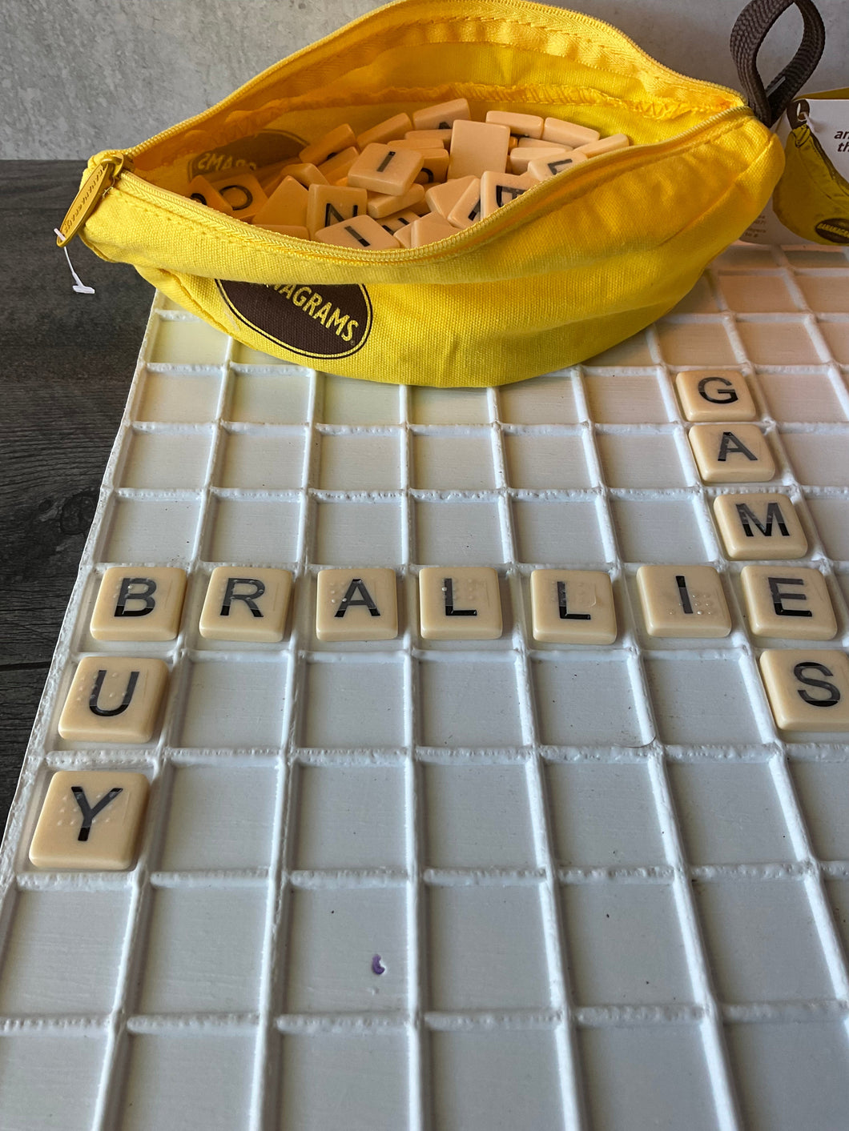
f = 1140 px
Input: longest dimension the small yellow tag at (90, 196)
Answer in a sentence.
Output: The actual length of the small yellow tag at (90, 196) is close to 1.3 inches.
